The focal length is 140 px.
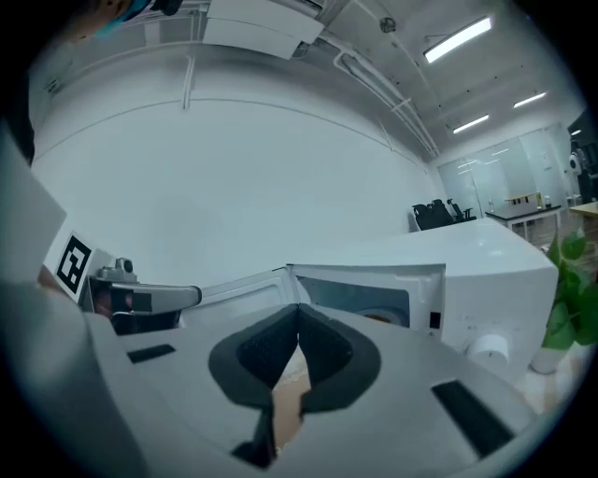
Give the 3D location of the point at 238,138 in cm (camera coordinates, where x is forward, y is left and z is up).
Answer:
(70.3, 35.4, 58.6)

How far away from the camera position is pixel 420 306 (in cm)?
12.2

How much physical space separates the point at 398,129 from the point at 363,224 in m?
3.01

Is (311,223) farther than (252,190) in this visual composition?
Yes

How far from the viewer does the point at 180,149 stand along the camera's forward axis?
540 mm

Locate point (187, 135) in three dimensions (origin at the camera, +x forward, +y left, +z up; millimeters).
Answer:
(559, 614, 562)

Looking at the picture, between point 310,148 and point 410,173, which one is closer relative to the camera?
point 310,148

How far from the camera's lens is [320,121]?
1.09 m

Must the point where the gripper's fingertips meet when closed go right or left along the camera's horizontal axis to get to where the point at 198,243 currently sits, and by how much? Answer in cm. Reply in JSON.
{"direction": "left", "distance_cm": 43.6}

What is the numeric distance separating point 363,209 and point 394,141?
6.858 ft

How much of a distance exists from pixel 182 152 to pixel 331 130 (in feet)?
4.03

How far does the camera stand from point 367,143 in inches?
56.53

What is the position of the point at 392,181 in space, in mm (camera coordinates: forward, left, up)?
(1561, -1226, 719)

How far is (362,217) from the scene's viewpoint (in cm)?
111.0

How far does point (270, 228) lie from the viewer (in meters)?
0.72

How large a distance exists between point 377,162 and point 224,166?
5.441ft

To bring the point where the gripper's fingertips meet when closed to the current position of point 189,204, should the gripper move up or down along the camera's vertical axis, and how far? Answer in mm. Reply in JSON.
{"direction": "up", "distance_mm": 201}

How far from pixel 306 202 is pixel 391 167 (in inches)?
63.82

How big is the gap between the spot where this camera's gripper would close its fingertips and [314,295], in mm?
321

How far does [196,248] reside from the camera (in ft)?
1.78

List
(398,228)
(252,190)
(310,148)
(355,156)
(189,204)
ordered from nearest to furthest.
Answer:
(189,204), (252,190), (310,148), (355,156), (398,228)

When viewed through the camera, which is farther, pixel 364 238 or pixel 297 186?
pixel 364 238

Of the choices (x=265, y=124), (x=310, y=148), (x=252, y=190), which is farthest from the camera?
(x=310, y=148)

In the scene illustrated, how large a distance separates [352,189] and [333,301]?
0.98 meters

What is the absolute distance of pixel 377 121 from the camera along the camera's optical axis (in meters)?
1.80

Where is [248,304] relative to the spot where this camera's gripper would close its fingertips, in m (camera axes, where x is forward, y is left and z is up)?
(0.223, 0.121, -0.121)

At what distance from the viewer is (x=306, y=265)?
312 millimetres
